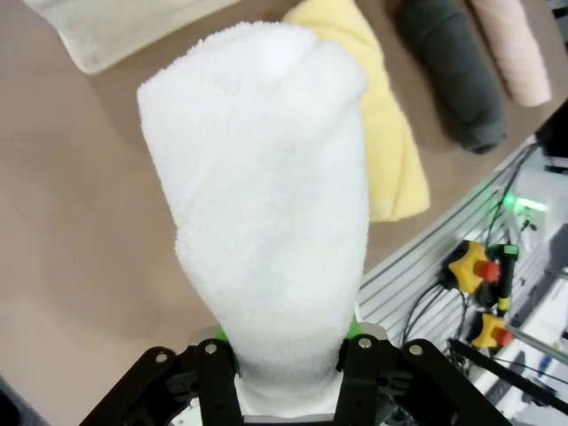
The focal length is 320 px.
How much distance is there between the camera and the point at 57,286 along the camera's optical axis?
260 millimetres

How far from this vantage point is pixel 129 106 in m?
0.26

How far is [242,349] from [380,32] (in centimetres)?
35.8

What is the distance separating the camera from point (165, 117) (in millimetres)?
73

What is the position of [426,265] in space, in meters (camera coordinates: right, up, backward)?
(0.276, -0.091, -0.573)

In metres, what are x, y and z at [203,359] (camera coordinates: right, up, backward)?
(-0.027, -0.047, -0.099)

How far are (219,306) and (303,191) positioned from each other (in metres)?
0.05

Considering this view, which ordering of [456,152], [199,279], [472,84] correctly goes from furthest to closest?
[456,152], [472,84], [199,279]

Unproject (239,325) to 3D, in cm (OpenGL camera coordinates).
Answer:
(-1.4, -3.5, -10.0)

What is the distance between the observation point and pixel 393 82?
1.086 feet

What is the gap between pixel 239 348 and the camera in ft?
0.35

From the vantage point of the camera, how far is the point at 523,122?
16.55 inches

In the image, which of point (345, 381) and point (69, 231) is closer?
point (345, 381)

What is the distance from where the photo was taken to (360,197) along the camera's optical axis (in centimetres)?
8.8

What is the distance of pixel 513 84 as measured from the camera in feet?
1.22

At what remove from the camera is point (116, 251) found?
0.903 feet

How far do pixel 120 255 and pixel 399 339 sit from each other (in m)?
0.54

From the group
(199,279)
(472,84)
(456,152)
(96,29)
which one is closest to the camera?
(199,279)

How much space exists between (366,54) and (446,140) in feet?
0.63

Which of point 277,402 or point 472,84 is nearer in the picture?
point 277,402

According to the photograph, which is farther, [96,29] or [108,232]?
[108,232]

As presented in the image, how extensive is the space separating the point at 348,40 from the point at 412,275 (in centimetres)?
45.8

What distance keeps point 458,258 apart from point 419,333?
0.17 meters
